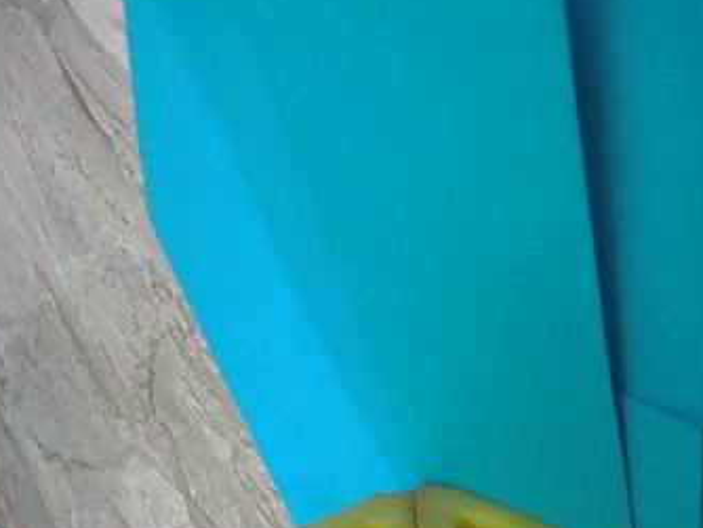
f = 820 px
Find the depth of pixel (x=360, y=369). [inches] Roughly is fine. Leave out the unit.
4

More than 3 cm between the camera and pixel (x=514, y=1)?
yes

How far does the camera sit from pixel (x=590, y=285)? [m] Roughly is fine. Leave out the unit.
0.07

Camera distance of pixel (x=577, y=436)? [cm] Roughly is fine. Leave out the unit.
7

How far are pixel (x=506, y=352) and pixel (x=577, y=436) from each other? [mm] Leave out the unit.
10

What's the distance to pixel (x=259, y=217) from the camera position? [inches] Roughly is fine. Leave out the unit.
4

